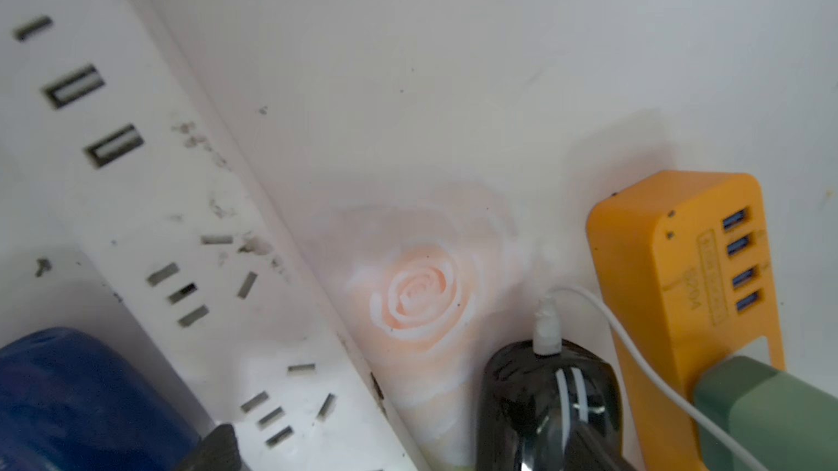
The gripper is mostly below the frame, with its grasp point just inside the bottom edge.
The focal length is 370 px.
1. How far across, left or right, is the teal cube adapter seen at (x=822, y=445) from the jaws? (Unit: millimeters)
115 right
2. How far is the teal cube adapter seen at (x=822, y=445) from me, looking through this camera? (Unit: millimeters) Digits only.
102
